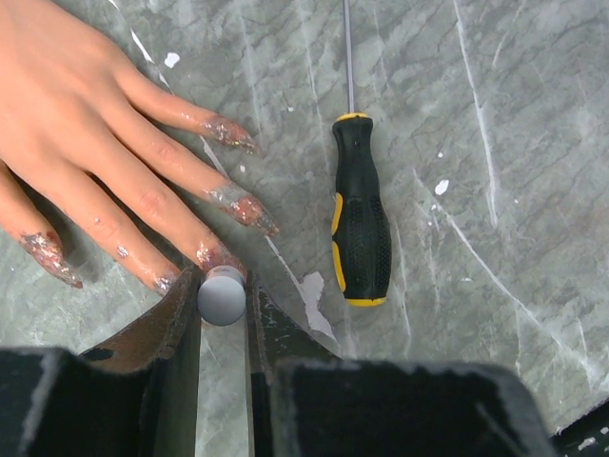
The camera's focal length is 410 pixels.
(1) If the photo were rotated 180 degrees, which side of the grey round brush cap at column 221, row 292 would the screwdriver at column 362, row 232 be on, right or left?
1: right
2: left
Solution: 2
(2) Taking horizontal pixel position as a number rising toward the right, does the screwdriver at column 362, row 232 score lower than the grey round brush cap at column 221, row 292?
1: yes
2: no
Solution: 2
